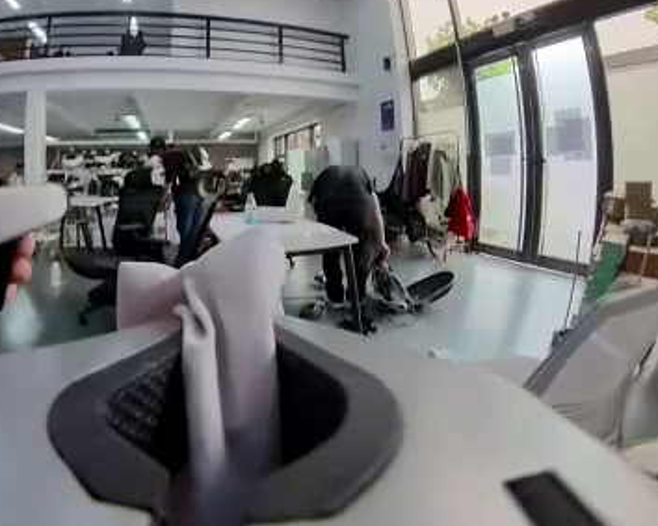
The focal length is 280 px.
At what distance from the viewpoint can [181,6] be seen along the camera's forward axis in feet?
9.454

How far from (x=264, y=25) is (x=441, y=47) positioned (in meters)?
2.937

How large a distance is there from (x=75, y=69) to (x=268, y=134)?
570.0 centimetres

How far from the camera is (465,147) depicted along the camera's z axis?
364.7 centimetres

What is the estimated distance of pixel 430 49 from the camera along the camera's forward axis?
349.3cm

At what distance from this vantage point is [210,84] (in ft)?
11.225

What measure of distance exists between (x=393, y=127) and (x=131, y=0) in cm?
653.8

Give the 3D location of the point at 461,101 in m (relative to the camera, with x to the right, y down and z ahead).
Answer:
(1.966, -2.039, 3.463)

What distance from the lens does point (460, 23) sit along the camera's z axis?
2.969 meters

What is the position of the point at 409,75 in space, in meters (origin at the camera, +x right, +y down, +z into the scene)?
(1.476, -2.827, 3.903)

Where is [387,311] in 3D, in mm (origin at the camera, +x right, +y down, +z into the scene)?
(467, 388, 2392)

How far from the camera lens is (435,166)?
351.0cm

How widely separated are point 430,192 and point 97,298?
3708mm

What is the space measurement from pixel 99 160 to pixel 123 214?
2243 mm

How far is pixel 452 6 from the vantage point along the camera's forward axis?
288.5 cm

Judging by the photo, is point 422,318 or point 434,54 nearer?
point 422,318

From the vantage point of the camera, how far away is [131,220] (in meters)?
1.891

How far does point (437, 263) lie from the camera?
3.604m

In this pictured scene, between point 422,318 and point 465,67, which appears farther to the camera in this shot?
point 465,67

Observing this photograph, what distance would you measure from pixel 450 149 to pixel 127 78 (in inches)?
185.53
